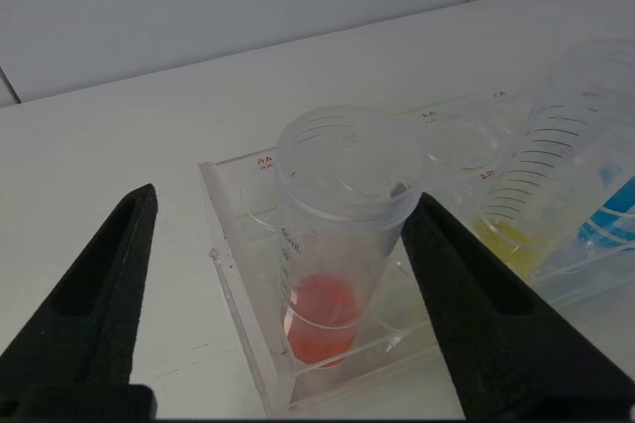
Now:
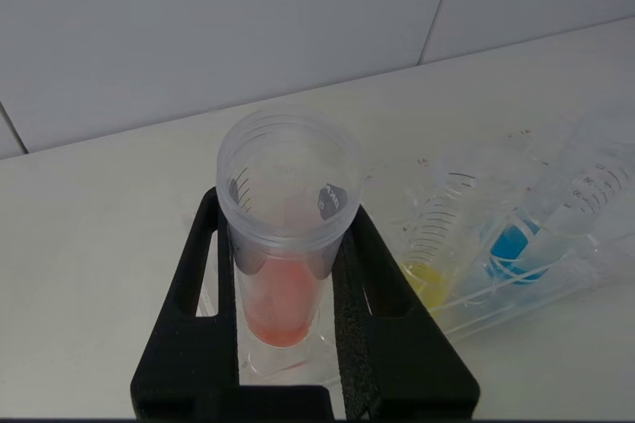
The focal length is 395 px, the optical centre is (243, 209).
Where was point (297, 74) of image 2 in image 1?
[326, 12]
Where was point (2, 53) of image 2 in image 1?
out of view
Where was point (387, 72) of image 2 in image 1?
[429, 12]
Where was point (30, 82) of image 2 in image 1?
[17, 16]
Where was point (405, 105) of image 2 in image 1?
[451, 47]
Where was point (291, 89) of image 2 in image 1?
[318, 30]
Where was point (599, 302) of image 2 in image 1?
out of view
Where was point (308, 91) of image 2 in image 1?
[338, 33]
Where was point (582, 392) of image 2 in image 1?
out of view
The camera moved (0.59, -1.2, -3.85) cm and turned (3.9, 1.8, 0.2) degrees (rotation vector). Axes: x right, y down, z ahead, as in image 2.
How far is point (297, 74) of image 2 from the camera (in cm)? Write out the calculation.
In image 1: (326, 12)
Lens distortion: small
Without the rotation = (326, 12) rotated by (-3.9, -1.8, -0.2) degrees = (310, 45)
Disparity in y = 45 - 74 = -29 px
Pixels from centre = 45 - 209 = -164 px
Depth = (focal length * move down - pixels from centre * move ahead) / disparity = (395 * (-1.2) - (-164) * (-3.85)) / (-29) = (-474 - 631.4) / (-29) = -1105.4 / (-29) = 38.1 cm
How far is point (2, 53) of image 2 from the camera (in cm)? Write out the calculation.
In image 1: out of view, so can't triangulate
Estimated depth: about 27.4 cm
